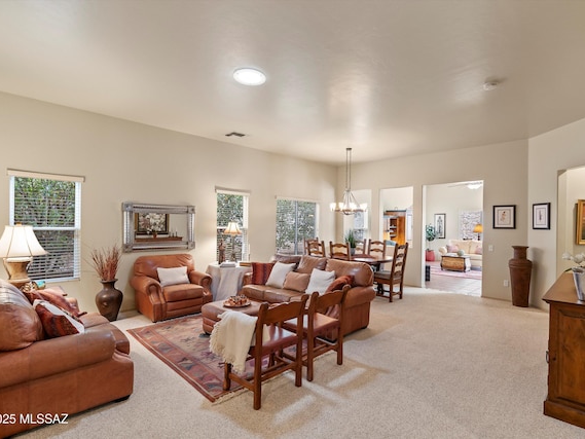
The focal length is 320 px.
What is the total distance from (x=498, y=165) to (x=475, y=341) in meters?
3.69

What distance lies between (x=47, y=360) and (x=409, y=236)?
10.8 meters

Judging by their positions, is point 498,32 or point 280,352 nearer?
point 498,32

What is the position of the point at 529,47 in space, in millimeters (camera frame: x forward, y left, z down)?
(2644, -2069, -1493)

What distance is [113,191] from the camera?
16.6 feet

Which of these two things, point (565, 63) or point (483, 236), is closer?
point (565, 63)

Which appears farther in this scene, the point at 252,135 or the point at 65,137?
the point at 252,135

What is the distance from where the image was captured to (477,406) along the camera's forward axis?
2.46 m

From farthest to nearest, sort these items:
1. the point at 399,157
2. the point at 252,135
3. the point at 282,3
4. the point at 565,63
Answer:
the point at 399,157 → the point at 252,135 → the point at 565,63 → the point at 282,3

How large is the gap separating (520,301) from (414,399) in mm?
4026

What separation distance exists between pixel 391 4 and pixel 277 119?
9.15 feet

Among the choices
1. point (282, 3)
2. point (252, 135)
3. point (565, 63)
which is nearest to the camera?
point (282, 3)

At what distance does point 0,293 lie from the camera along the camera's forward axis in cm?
256

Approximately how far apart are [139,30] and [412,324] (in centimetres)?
467

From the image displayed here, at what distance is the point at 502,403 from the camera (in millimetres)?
2495

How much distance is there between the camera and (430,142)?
593cm

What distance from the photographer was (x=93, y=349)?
243 cm

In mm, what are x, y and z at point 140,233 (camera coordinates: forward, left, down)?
(5324, 2495, 238)

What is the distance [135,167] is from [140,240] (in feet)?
3.92

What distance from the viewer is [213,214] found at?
6196 millimetres

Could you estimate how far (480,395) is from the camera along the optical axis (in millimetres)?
2617

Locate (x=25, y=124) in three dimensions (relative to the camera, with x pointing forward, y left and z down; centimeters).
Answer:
(431, 350, -124)

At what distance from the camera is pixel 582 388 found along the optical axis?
223 centimetres
